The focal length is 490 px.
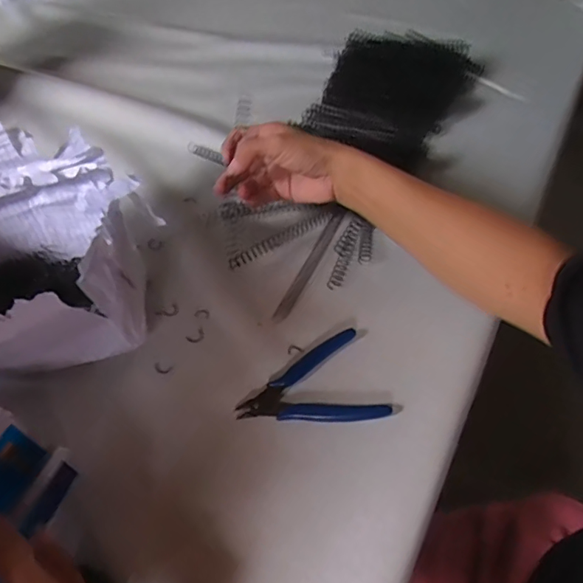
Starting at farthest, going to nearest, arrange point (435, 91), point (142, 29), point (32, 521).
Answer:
point (142, 29) → point (435, 91) → point (32, 521)

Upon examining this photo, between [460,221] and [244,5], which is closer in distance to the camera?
[460,221]

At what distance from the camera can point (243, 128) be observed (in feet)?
1.53

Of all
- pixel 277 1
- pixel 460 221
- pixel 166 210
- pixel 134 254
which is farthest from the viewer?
pixel 277 1

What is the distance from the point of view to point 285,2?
0.92 m

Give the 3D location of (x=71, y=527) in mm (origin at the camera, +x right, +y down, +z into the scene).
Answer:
(-161, 173, 361)

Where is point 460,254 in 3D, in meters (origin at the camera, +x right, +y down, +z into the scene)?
(0.133, -0.029, 0.390)

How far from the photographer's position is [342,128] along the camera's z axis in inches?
25.51

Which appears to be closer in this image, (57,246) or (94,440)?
(94,440)

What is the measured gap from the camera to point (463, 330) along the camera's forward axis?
426mm

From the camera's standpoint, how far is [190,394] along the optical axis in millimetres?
421

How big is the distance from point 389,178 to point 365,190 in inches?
0.89

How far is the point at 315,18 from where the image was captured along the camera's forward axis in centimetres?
89.2

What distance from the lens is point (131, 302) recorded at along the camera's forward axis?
42.0cm

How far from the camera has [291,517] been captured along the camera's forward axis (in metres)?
0.36

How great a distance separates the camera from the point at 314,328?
459 millimetres

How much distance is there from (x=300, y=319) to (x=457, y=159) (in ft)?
1.03

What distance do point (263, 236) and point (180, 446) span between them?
24.3 centimetres

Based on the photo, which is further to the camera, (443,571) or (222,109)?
(222,109)

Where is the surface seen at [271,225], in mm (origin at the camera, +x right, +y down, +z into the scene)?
(-22, -73, 544)

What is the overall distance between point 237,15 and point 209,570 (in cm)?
98.0

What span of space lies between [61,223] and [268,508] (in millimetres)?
331

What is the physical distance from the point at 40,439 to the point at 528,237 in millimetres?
415
